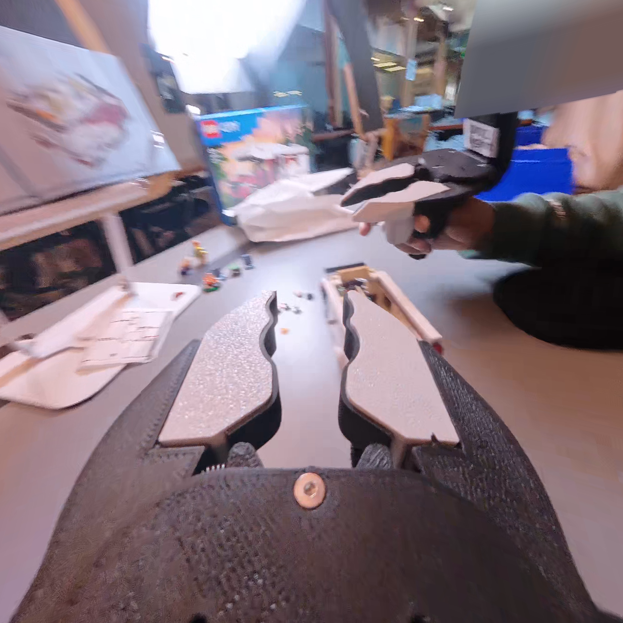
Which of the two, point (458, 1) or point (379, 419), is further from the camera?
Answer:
point (458, 1)
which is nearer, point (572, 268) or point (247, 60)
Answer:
point (572, 268)
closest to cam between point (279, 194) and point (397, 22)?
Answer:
point (279, 194)
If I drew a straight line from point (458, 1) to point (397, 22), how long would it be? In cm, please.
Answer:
98.0
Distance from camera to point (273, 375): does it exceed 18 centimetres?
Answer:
No.
